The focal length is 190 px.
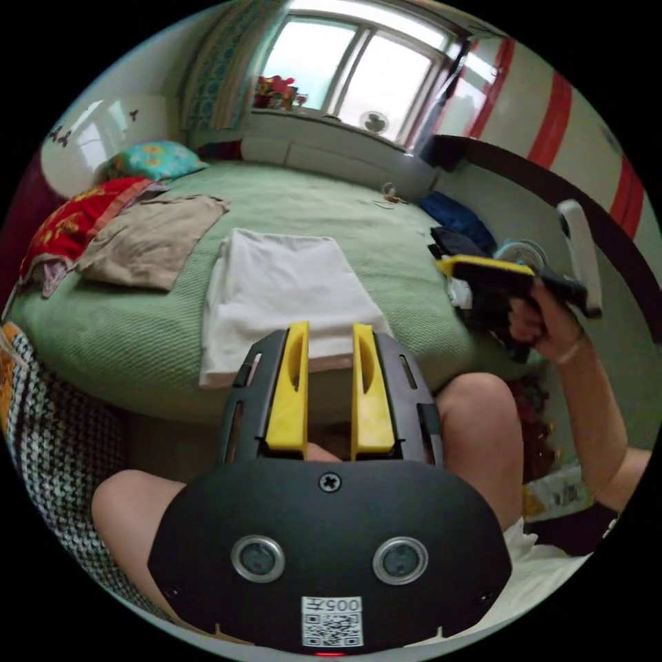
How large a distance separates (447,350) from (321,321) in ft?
0.947

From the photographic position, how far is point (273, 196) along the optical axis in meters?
0.635

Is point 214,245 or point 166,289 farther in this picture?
point 214,245

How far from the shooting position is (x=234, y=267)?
0.328 metres

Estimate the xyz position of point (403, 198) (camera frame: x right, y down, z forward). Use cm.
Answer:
(71.8, -142.2, 163.5)

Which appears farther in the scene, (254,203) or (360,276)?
(254,203)

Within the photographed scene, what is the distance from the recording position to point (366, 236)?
24.07 inches

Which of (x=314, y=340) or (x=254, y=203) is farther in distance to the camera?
(x=254, y=203)

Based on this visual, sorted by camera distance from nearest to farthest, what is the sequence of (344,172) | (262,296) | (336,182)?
(262,296)
(336,182)
(344,172)

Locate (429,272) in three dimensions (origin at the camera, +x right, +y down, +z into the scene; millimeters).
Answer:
(318, -214, 579)

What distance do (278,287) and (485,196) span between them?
76.62 inches

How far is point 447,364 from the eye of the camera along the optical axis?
15.23 inches

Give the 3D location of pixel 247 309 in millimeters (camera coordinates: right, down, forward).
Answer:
(-140, -44, 292)

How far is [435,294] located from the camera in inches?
19.80

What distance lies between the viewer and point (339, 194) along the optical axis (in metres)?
0.985

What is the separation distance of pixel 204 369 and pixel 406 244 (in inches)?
29.80

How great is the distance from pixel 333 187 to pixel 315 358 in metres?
1.309

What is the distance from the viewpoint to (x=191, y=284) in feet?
1.009

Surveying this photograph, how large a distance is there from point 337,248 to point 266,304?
29.1cm

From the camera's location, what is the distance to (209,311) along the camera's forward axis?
0.920ft

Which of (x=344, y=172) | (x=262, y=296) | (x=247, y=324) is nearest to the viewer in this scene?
(x=247, y=324)

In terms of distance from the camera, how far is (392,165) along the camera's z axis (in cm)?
145.4

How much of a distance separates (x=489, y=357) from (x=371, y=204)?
3.490 ft
